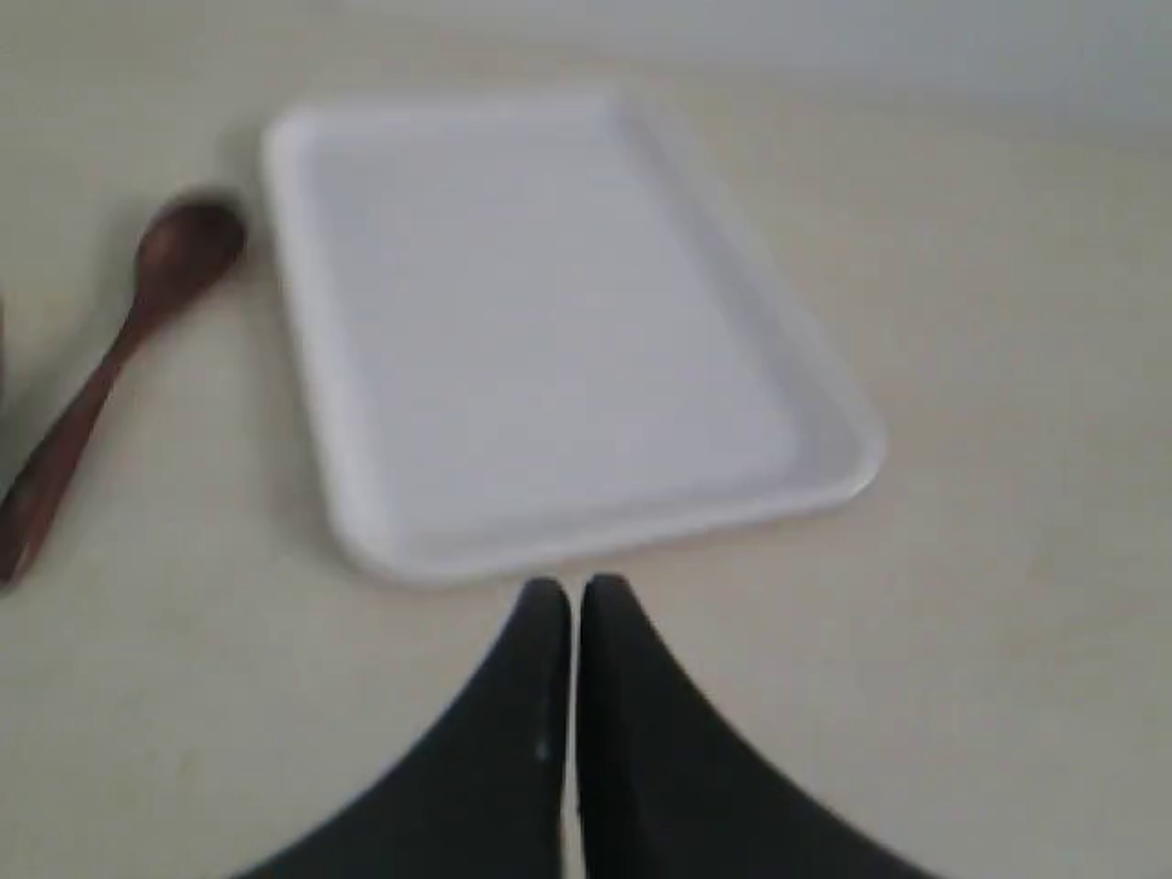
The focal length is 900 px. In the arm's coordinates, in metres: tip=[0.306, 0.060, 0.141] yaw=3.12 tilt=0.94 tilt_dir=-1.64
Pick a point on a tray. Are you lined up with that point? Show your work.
Tray: at (559, 365)
Going straight down, the gripper lands at: (531, 825)
Offset right in the picture ≈ 0.006 m
Offset up in the picture ≈ 0.161 m
Picture right, in the arm's axes = (cos(yaw), sin(yaw)) = (cos(3.12), sin(3.12)) = (-1.000, 0.022)
Picture up, in the arm's axes = (-sin(yaw), cos(yaw)) = (-0.022, -1.000)
Move = offset right · picture right + offset up · picture up = 0.006 · (-1.000, 0.022) + 0.161 · (-0.022, -1.000) = (-0.010, -0.161) m
Target = tip + move = (0.306, 0.060) + (-0.010, -0.161) = (0.296, -0.101) m
Distance to move = √((-0.010)² + (-0.161)²) = 0.161 m
Lined up (within 0.02 m)? 0.161 ≥ 0.02, so no
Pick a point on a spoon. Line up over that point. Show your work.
Spoon: at (196, 238)
Going straight down, the gripper lands at: (531, 825)
Offset right in the picture ≈ -0.137 m
Offset up in the picture ≈ 0.207 m
Picture right, in the arm's axes = (cos(yaw), sin(yaw)) = (cos(3.12), sin(3.12)) = (-1.000, 0.022)
Picture up, in the arm's axes = (-sin(yaw), cos(yaw)) = (-0.022, -1.000)
Move = offset right · picture right + offset up · picture up = -0.137 · (-1.000, 0.022) + 0.207 · (-0.022, -1.000) = (0.132, -0.210) m
Target = tip + move = (0.306, 0.060) + (0.132, -0.210) = (0.438, -0.150) m
Distance to move = √(0.132² + (-0.210)²) = 0.248 m
Lined up before moving (within 0.02 m)? 0.248 ≥ 0.02, so no
